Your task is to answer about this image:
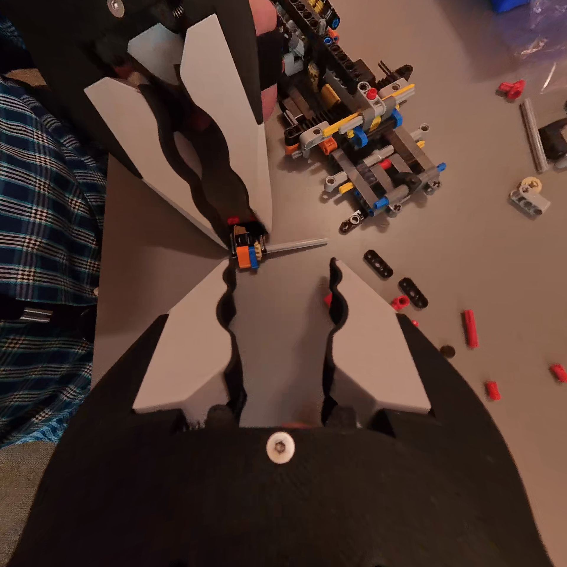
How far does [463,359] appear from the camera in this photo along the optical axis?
155mm

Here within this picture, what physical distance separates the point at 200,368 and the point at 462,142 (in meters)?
0.228

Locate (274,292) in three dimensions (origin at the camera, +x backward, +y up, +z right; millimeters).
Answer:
(-168, -6, -6)

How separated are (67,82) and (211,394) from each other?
149 mm

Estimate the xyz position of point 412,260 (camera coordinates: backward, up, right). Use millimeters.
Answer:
(-166, 16, 90)

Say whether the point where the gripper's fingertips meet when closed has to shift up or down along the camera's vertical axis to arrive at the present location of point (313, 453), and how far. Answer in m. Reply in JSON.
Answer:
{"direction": "down", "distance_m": 0.050}

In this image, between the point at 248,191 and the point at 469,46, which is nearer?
the point at 248,191

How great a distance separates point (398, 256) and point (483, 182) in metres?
0.082

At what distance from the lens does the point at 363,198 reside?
6.40 inches

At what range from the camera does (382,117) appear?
15.3cm

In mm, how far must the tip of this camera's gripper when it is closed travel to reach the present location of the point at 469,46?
225

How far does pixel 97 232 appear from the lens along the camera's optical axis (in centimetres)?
19.5

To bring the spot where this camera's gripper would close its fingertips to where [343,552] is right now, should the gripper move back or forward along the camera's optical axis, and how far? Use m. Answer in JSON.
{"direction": "back", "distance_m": 0.115}

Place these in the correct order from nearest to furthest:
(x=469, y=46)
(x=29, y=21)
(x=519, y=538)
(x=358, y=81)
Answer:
(x=519, y=538) → (x=29, y=21) → (x=358, y=81) → (x=469, y=46)

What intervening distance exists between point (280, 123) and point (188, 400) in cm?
20.0

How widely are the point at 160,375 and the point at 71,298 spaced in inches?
5.87

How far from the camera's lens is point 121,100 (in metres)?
0.111

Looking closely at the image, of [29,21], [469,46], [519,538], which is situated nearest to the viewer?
[519,538]

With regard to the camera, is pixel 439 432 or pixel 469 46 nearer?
pixel 439 432

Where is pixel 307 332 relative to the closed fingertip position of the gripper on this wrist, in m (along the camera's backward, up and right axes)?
(-0.011, -0.049, 0.016)

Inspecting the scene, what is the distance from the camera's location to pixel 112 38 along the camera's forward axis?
0.328ft

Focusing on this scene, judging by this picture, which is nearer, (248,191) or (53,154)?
(248,191)

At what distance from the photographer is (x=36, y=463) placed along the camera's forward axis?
890 millimetres

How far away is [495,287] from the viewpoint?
16.0 centimetres

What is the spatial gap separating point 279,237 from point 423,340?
0.119 m

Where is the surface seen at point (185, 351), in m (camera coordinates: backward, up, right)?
(-0.075, -0.022, -0.031)

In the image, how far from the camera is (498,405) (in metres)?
0.150
